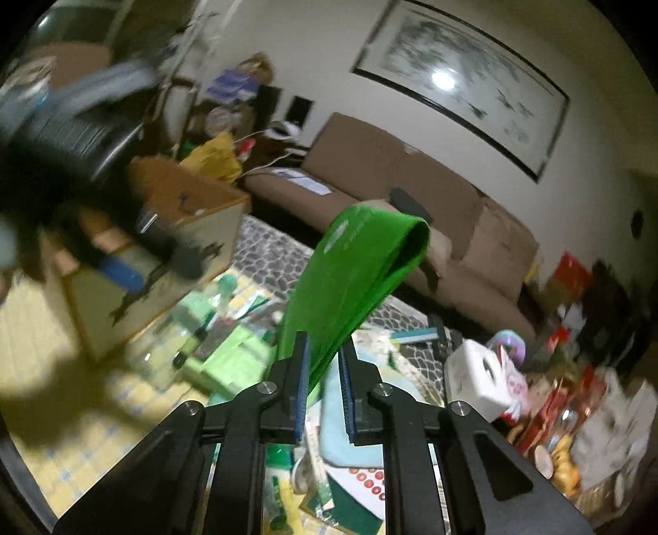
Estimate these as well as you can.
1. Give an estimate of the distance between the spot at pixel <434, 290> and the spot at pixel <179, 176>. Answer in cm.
Just about 106.3 centimeters.
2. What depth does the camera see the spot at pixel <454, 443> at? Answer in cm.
Looks like 5.3 centimeters.
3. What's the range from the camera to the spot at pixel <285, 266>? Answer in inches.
23.8 inches.
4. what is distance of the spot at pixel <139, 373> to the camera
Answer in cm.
I'd estimate 24.5 centimeters.
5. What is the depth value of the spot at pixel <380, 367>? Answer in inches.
The depth is 11.3 inches.
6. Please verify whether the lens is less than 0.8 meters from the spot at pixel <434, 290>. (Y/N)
N
